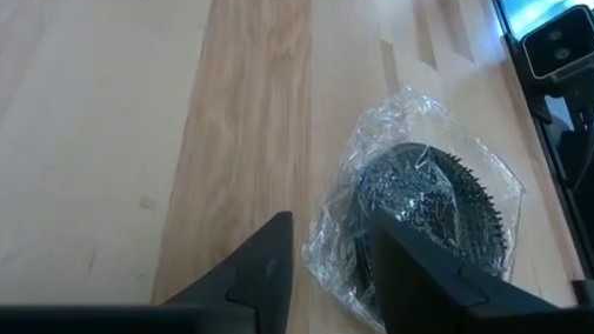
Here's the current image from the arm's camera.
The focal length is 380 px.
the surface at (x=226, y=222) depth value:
4 inches
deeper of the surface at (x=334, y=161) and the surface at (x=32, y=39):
the surface at (x=334, y=161)
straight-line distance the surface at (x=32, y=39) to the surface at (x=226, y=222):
3 inches
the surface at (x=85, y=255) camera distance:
3 inches
